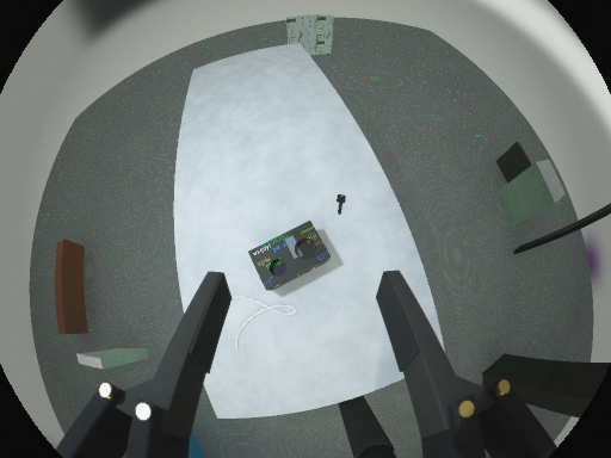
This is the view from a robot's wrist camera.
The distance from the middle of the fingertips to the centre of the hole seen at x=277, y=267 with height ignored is 6.4 cm.
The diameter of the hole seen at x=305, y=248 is 3.7 cm.
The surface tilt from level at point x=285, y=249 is 0°.
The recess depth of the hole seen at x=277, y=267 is 1.4 cm.
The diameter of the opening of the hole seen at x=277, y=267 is 2.9 cm.
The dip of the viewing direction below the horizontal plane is 72°.
